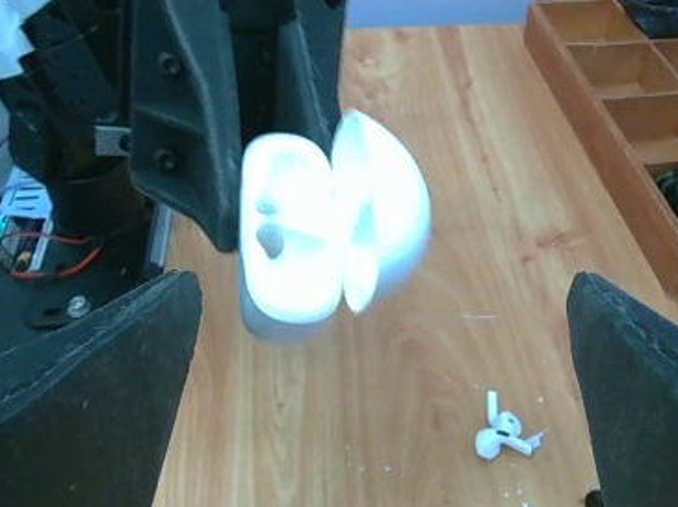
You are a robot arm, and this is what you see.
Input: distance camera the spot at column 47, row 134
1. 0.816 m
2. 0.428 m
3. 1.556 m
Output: 2
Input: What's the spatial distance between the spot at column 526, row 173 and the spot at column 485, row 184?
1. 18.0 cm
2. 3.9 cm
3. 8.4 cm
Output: 2
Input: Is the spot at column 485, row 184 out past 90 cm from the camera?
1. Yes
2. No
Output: 2
